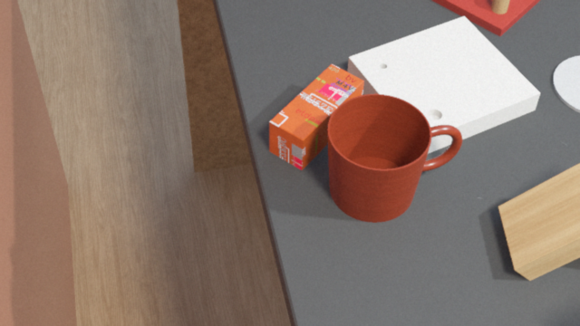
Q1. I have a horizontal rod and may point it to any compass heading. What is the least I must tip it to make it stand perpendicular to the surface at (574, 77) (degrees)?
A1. 90

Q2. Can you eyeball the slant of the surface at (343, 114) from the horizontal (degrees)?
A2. 87

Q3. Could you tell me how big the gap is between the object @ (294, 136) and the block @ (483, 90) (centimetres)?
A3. 1.5

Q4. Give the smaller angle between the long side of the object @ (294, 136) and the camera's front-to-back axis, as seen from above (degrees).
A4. 36

